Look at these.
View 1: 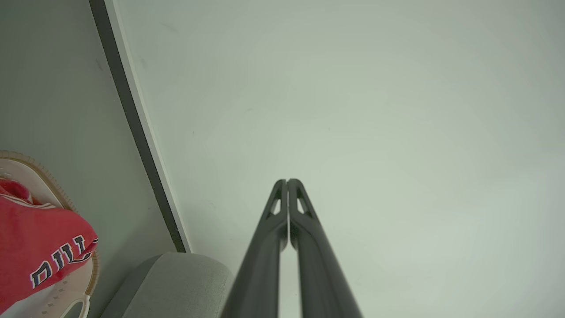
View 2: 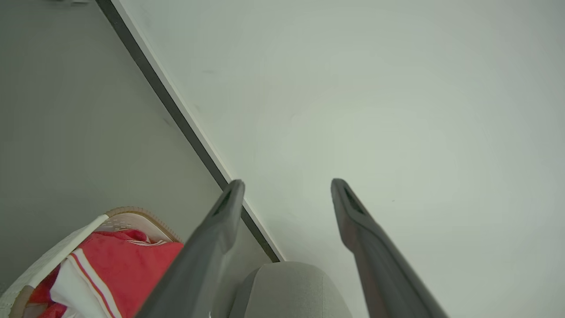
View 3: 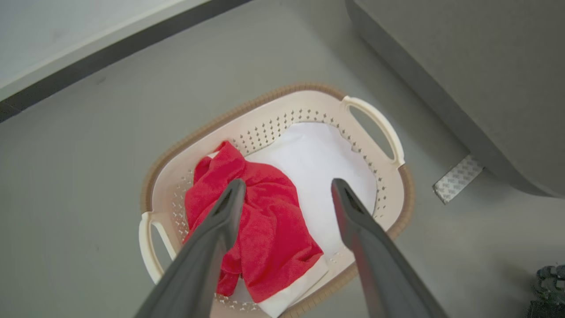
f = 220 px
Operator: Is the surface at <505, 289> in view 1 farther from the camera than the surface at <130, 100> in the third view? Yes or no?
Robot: Yes
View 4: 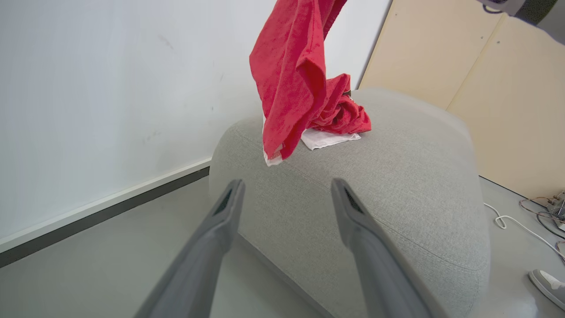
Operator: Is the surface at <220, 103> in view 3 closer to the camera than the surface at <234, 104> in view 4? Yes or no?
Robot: Yes
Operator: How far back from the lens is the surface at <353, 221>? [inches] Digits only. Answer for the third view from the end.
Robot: 3.1
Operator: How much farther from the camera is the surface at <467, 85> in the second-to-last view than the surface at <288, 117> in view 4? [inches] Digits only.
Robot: 2.9
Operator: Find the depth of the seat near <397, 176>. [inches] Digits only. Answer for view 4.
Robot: 15.0
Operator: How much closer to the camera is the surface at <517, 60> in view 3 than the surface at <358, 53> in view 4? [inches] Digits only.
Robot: 37.9
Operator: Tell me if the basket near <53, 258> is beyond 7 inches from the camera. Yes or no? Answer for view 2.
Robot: Yes
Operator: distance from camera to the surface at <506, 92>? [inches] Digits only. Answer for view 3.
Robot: 10.9
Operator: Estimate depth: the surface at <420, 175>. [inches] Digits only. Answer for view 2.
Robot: 26.8
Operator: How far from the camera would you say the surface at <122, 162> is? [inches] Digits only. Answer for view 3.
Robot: 16.5
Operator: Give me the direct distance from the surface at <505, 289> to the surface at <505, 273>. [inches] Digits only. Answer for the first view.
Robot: 6.3
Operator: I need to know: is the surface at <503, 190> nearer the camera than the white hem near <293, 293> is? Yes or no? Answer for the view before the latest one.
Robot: No
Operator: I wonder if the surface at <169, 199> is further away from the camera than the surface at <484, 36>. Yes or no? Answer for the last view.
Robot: No
